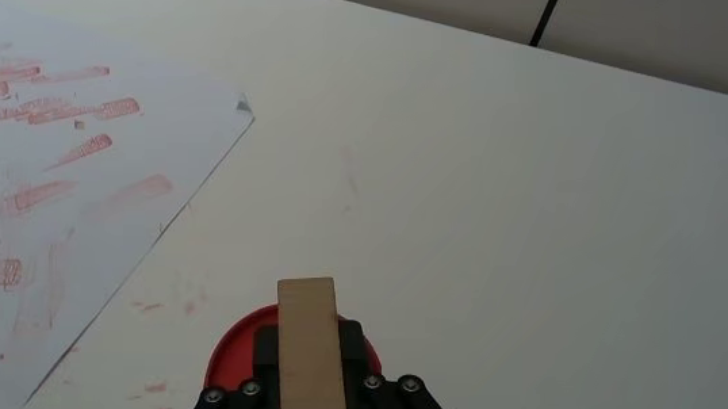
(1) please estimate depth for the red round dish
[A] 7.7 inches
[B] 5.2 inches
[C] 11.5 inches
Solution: [A]
